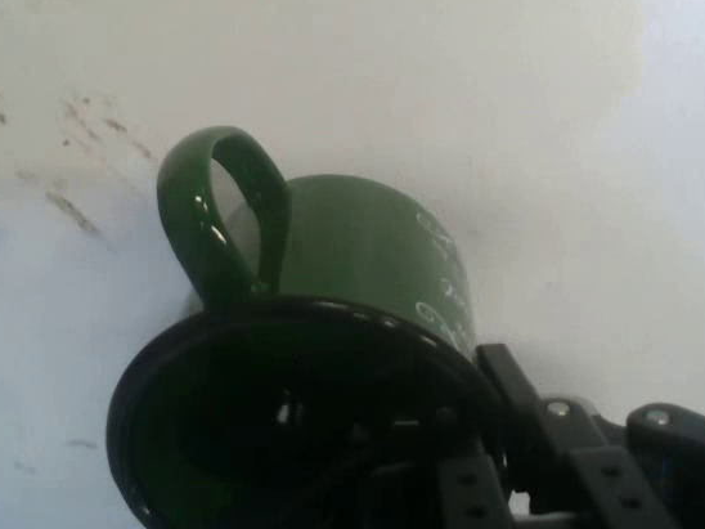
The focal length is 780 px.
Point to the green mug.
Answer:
(359,249)

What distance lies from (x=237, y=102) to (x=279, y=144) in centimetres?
1.9

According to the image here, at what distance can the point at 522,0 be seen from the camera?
243mm

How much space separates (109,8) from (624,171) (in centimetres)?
17.2

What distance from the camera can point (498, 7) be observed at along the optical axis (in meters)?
0.243

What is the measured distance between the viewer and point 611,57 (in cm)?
24.4

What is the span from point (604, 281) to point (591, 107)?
0.056 metres

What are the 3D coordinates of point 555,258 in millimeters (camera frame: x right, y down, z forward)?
(66, -2, 255)

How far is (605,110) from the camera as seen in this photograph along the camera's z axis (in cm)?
24.7

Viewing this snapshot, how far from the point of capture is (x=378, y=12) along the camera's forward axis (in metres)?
0.246

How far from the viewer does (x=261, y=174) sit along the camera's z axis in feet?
0.626

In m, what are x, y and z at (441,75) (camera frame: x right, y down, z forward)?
(0.028, -0.060, 0.247)

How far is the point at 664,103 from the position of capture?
245 millimetres

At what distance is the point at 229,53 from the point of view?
25.0 centimetres

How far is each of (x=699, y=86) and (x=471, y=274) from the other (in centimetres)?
9.0
